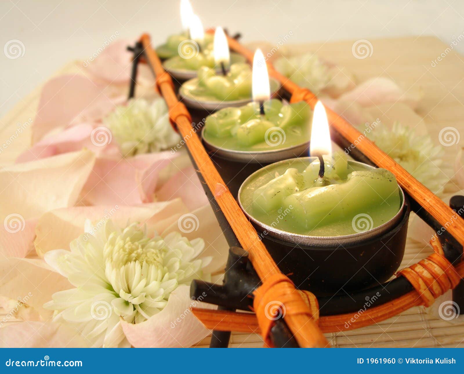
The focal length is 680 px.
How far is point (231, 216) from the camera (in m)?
0.163
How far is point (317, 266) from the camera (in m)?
0.156
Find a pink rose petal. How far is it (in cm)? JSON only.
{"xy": [98, 214], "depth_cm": 19.7}
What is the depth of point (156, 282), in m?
0.166
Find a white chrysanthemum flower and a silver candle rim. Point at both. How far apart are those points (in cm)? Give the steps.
White chrysanthemum flower: pixel (120, 277), depth: about 16.6 cm
Silver candle rim: pixel (323, 238), depth: about 15.2 cm
Offset in the image plane: about 4.9 cm
Depth offset = 16.6 - 15.2 = 1.4 cm
Straight-line distance = sqrt(offset in the image plane^2 + depth offset^2) = sqrt(4.9^2 + 1.4^2) = 5.1 cm
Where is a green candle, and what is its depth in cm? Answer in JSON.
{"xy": [321, 197], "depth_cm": 15.8}
